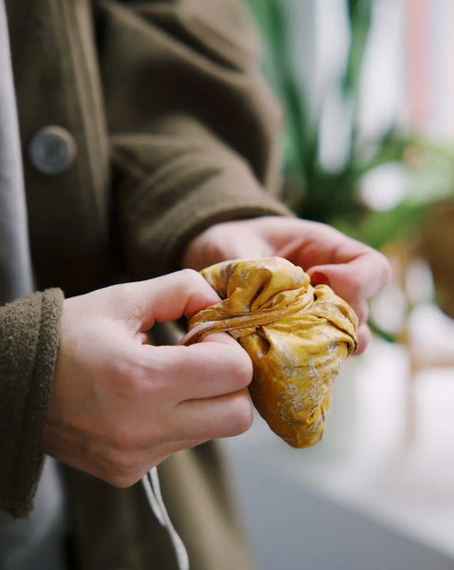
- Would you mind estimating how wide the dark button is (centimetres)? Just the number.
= 2.5
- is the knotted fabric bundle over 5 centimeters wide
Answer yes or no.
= yes
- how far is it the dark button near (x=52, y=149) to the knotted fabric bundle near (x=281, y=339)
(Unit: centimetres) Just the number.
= 18.2
